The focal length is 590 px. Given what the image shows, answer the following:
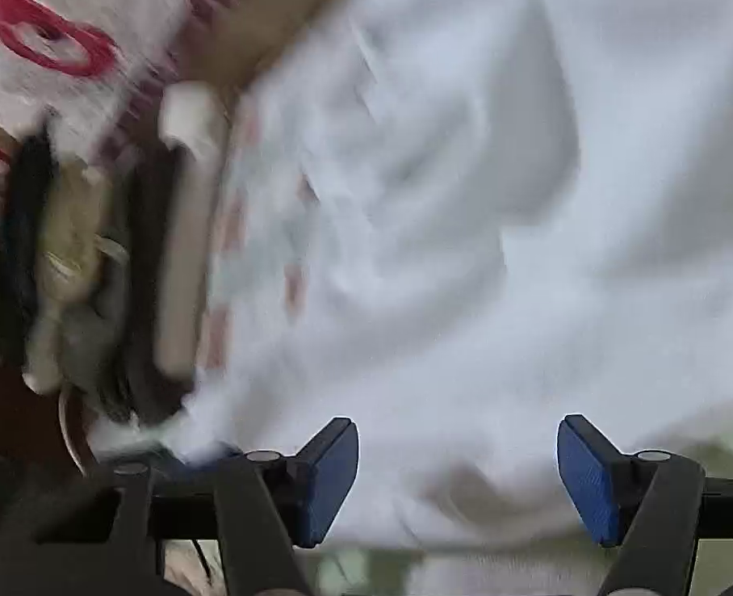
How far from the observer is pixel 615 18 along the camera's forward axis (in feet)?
0.859

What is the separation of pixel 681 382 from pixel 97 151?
97.7cm

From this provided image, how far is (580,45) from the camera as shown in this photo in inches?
11.05

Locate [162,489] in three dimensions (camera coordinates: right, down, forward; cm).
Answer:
(-3.3, 3.0, 8.8)

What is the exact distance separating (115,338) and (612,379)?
548mm

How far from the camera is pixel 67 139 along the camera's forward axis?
2.949 ft

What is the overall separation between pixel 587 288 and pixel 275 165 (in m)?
0.434

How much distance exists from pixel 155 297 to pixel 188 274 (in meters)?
0.050

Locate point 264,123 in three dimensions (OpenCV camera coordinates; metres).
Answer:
(-0.123, -0.202, 0.681)

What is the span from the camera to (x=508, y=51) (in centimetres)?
32.8

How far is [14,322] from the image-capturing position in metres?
0.561

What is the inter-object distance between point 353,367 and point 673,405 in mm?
218

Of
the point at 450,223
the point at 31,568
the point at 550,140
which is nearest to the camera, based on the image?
the point at 31,568

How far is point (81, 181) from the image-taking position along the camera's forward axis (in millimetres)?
646

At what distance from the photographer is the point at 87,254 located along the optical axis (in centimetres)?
61.1

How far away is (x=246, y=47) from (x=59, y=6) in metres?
0.257

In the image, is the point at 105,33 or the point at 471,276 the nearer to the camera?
the point at 471,276

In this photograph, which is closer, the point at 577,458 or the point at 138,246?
the point at 577,458

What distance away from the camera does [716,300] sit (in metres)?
0.201

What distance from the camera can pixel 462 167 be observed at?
34.1 cm

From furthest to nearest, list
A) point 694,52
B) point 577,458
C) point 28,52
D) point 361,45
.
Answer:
point 28,52
point 361,45
point 694,52
point 577,458

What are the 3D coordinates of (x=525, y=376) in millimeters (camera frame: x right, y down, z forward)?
(72, 36, 265)

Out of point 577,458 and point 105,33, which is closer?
point 577,458
